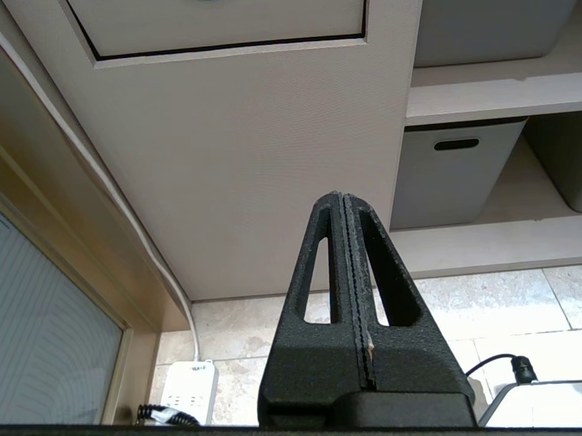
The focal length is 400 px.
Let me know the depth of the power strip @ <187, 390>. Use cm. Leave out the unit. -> 69.6
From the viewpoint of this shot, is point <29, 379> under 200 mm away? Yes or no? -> no
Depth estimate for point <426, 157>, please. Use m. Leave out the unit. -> 0.692
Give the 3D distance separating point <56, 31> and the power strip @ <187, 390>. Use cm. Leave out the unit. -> 57.4
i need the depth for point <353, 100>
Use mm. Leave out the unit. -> 462
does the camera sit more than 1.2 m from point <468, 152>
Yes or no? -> no
